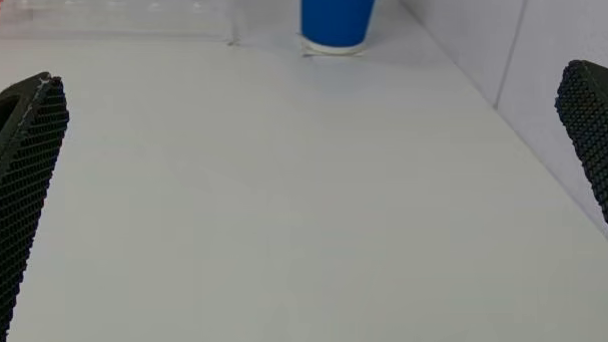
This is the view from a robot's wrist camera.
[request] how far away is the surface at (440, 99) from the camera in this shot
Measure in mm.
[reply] 523 millimeters
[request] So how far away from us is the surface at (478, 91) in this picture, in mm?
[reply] 542 millimeters
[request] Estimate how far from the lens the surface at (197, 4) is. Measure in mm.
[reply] 578 millimeters
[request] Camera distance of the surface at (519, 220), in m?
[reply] 0.404 meters
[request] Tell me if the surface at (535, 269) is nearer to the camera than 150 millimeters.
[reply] no
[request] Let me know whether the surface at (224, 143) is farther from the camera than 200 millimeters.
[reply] yes
